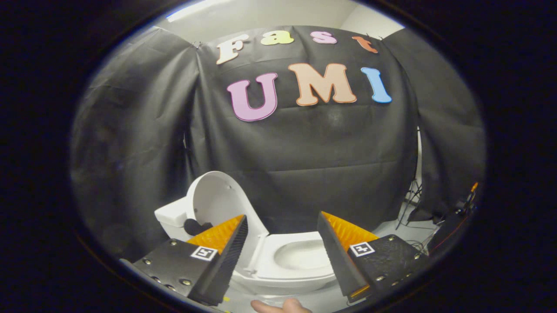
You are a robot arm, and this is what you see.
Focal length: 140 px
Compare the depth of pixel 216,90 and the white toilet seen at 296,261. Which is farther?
pixel 216,90

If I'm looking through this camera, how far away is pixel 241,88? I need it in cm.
approx. 72.8 centimeters

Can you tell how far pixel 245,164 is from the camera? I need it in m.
approx. 0.809 meters

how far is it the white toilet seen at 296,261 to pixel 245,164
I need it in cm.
approx. 62.9 centimeters

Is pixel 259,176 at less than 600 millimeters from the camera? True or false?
false

